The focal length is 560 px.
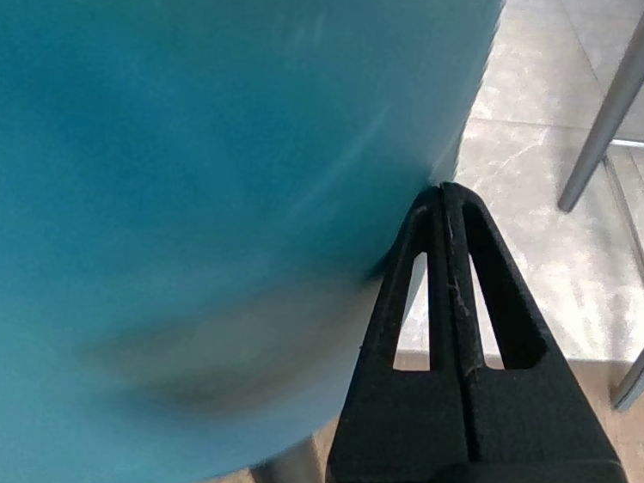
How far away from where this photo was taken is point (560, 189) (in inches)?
44.24

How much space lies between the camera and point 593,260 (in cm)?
99.4

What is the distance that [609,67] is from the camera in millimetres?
1452

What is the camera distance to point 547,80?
4.580 feet

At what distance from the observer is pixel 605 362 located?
0.85 meters

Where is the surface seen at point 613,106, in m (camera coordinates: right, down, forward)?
(0.493, -0.230, 0.876)

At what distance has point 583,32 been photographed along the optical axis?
5.180 feet

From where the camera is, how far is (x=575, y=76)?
4.661 ft

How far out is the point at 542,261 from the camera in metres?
0.99

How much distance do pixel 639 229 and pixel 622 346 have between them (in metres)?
0.30

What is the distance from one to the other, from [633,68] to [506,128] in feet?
1.45

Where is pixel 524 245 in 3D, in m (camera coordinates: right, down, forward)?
(0.387, 0.007, 1.016)

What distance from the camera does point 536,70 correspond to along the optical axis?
4.681 ft

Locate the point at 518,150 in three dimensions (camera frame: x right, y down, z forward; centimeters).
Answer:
(44.4, -20.6, 120.3)
